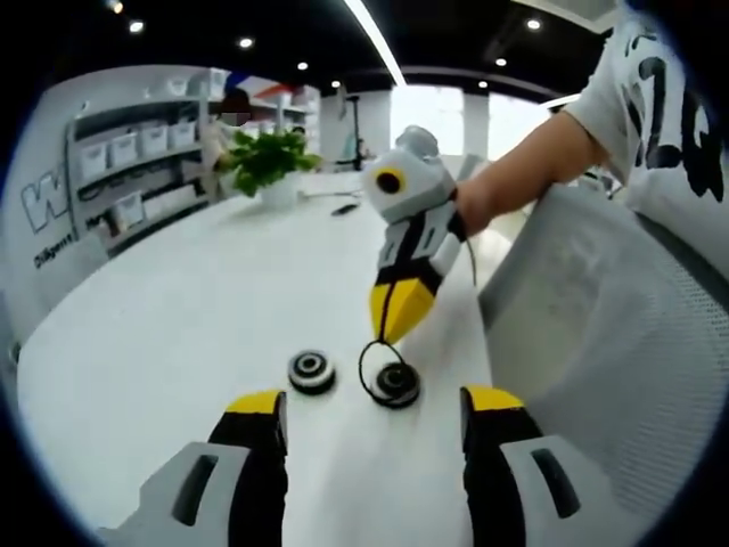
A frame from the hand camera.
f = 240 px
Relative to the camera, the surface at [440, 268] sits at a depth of 18.2 cm.
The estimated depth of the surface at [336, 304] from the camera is 30.9 cm.
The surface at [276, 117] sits 278.1 cm from the camera.
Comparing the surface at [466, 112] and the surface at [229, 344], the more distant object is the surface at [466, 112].
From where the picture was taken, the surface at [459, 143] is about 384.4 cm away.
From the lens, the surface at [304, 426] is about 16.5 cm away.
